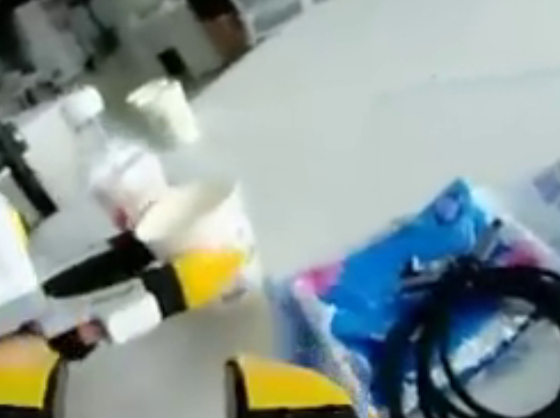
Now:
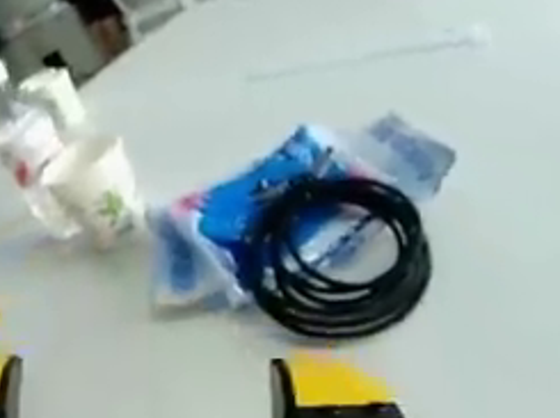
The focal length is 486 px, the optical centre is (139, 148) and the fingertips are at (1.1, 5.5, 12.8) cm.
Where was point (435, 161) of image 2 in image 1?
out of view
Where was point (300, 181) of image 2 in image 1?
[461, 266]
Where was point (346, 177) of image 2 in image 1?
[513, 262]
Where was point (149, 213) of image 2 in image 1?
[269, 281]
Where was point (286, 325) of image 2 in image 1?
out of view
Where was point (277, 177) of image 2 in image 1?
[430, 251]
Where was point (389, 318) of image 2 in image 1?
out of view
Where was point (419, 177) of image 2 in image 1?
out of view
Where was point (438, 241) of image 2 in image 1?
out of view
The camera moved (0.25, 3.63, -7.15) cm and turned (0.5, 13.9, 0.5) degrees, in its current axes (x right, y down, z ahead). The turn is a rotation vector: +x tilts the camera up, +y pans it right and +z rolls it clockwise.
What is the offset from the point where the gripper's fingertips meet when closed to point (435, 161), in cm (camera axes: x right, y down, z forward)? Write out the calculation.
Match in image 1: out of view, so can't triangulate
Depth by eye: about 27.2 cm
Right of the camera: about 19.1 cm
Down from the camera: about 0.8 cm
Offset = (right, down, depth) - fingertips = (19.1, 0.8, 27.2) - (1.1, 5.5, 12.8) = (18.0, -4.7, 14.4) cm
If I closed now, would that point be between the fingertips? no
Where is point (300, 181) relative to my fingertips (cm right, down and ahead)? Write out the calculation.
Match in image 1: (461, 266)
Lens distortion: too large to triangulate
Depth by eye: about 29.2 cm
Right of the camera: about 10.1 cm
Down from the camera: about 2.1 cm
Offset = (right, down, depth) - fingertips = (10.1, 2.1, 29.2) - (1.1, 5.5, 12.8) = (9.0, -3.4, 16.4) cm
If I closed now, would that point be between the fingertips? no
